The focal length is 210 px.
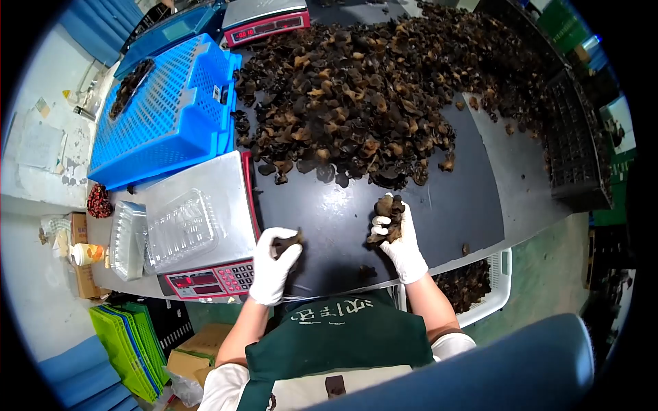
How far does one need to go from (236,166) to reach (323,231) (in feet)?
0.773

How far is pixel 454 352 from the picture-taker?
0.713 ft

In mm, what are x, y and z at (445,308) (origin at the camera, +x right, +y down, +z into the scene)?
(237, 190, 317)

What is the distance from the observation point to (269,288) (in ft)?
0.991

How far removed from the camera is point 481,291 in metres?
0.765

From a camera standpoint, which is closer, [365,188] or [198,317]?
[365,188]

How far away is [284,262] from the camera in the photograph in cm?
30.4

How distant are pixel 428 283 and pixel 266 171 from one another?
0.436 meters

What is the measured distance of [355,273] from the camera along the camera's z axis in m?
0.468

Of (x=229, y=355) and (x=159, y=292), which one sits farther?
(x=159, y=292)

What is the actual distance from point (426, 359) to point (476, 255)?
1.354 feet

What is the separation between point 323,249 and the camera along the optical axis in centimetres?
47.1

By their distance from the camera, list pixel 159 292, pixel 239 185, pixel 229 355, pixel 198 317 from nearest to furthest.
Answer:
pixel 229 355 → pixel 239 185 → pixel 159 292 → pixel 198 317

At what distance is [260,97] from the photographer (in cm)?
52.2

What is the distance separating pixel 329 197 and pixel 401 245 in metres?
0.199

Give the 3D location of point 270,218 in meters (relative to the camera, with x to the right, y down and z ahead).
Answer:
(-0.120, 0.023, 0.486)

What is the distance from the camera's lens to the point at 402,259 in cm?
36.3

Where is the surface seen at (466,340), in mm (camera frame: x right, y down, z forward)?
(244, 222, 239)

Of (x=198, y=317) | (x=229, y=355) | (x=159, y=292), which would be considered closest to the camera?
(x=229, y=355)

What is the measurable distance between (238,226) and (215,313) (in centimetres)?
125.6

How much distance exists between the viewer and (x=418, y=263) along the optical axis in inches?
14.02

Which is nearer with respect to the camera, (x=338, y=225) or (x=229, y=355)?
(x=229, y=355)

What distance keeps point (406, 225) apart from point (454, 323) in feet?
0.743
